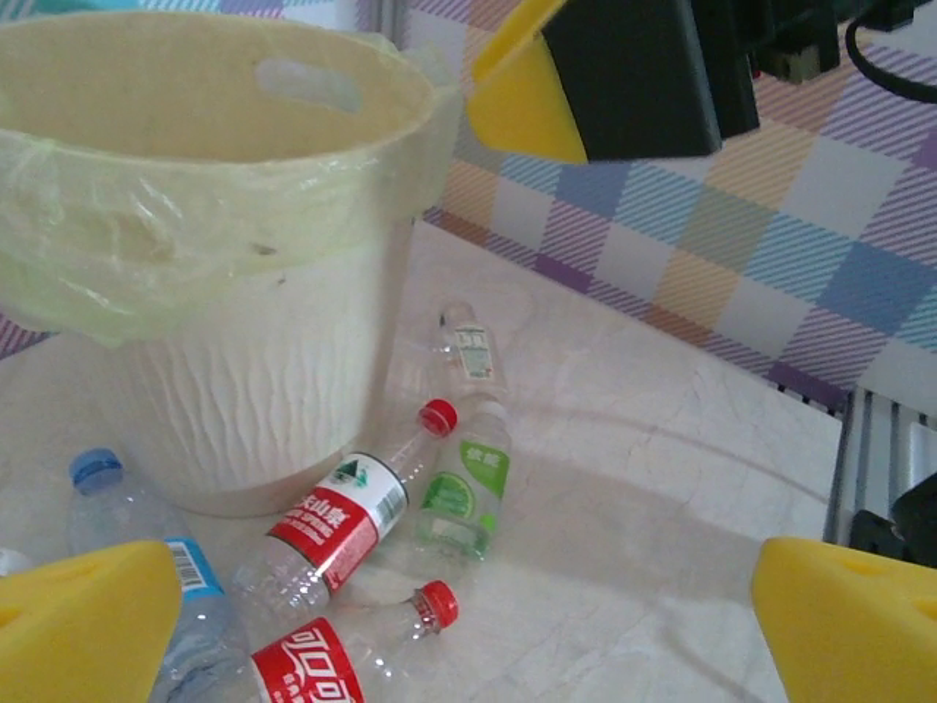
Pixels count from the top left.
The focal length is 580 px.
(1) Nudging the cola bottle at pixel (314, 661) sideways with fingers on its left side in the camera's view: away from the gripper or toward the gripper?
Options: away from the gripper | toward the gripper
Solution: toward the gripper
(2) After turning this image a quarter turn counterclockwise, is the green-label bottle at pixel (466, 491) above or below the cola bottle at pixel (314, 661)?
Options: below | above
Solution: above
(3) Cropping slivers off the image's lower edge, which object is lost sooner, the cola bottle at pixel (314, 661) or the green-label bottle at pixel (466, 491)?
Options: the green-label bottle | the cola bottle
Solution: the cola bottle
